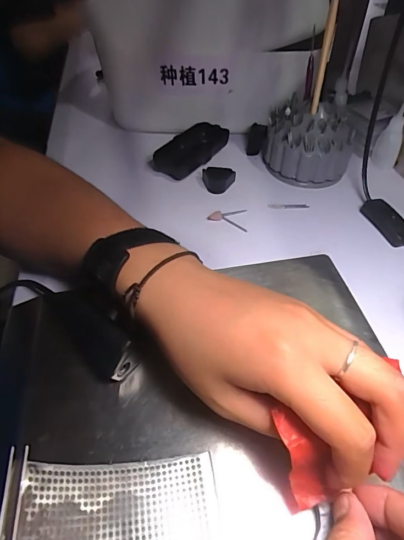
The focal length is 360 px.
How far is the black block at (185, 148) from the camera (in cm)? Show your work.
Endpoints: (158, 172), (222, 128)
True span ≈ 10.0 cm
Apparent span = √((222 - 158)² + (172 - 128)²) = 78 px
Distance = focal length · true span / apparent span = 360 · 10.0 / 78 = 46.2 cm
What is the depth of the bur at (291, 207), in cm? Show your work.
Endpoints: (267, 206), (309, 206)
True span ≈ 4.7 cm
Apparent span = 309 - 267 = 42 px
Distance = focal length · true span / apparent span = 360 · 4.7 / 42 = 40.3 cm
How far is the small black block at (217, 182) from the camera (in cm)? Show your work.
Endpoints: (202, 178), (235, 178)
True span ≈ 4.1 cm
Apparent span = 235 - 202 = 33 px
Distance = focal length · true span / apparent span = 360 · 4.1 / 33 = 44.7 cm
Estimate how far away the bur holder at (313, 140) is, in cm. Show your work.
Endpoints: (296, 94), (296, 185)
True span ≈ 11.0 cm
Apparent span = 185 - 94 = 91 px
Distance = focal length · true span / apparent span = 360 · 11.0 / 91 = 43.5 cm
